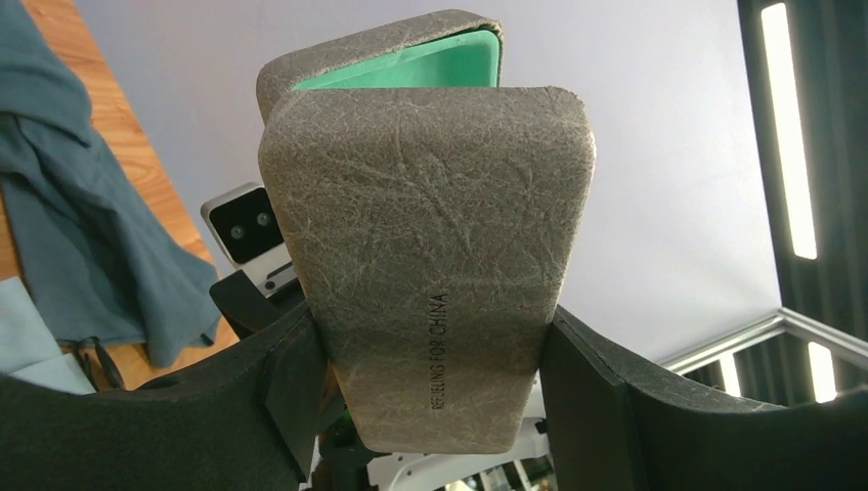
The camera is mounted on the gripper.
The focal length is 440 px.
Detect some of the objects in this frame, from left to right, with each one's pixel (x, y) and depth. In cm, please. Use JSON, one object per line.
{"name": "light blue cloth", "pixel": [29, 352], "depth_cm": 30.3}
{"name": "dark teal cloth", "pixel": [96, 261], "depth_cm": 40.0}

